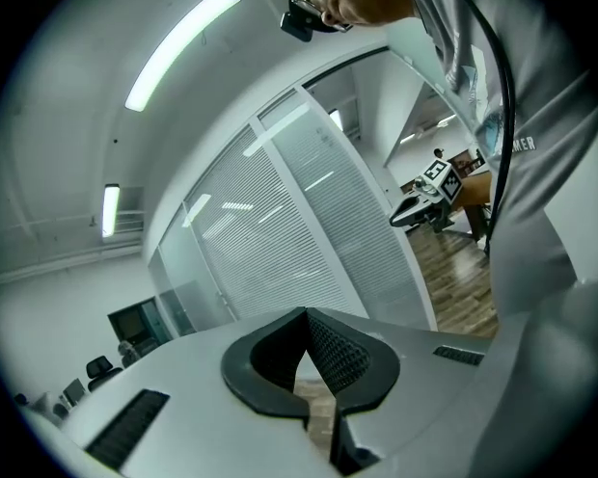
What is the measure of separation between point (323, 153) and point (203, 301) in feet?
7.12

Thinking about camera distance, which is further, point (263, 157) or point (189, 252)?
point (189, 252)

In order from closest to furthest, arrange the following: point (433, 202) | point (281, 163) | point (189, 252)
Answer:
point (433, 202)
point (281, 163)
point (189, 252)

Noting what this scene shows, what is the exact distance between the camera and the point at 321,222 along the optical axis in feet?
3.27

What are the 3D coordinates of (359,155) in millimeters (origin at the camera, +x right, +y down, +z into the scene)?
(394, -547, 834)

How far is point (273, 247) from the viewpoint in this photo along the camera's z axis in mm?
1162

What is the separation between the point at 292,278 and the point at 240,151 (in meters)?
1.20

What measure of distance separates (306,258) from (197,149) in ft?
5.72

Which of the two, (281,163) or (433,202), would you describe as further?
(281,163)

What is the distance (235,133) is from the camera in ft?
3.66

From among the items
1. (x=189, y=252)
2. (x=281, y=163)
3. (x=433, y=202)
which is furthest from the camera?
(x=189, y=252)

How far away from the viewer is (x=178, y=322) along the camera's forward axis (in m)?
2.21

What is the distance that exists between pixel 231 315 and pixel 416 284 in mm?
1807

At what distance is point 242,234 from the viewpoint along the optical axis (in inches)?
49.62

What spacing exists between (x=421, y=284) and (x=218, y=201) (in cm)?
185.1

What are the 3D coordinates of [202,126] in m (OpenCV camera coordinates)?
(-1.137, -1.310, 1.257)

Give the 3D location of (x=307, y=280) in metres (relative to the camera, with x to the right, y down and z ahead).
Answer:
(0.063, 0.322, 1.091)

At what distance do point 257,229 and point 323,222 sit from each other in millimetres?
562

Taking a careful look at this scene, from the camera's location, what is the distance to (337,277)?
1.00 meters

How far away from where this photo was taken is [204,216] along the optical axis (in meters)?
1.42

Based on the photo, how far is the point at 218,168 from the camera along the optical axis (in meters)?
1.27

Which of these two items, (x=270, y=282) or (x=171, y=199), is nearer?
(x=270, y=282)

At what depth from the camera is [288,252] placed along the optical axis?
1.12 m
